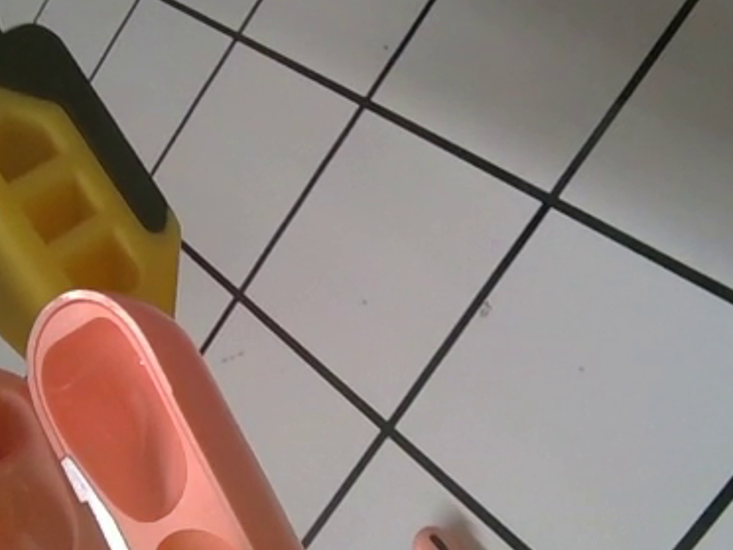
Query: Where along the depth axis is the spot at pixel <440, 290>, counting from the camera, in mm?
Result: Somewhere near 294 millimetres.
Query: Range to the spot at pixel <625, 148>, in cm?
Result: About 27.5 centimetres from the camera.
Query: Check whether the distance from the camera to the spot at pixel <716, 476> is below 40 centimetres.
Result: Yep.
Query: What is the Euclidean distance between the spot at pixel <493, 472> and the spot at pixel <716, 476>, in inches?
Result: I get 2.6 inches.
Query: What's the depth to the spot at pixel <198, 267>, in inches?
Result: I'd estimate 14.4 inches.
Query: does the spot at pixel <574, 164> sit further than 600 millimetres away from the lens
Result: Nope.
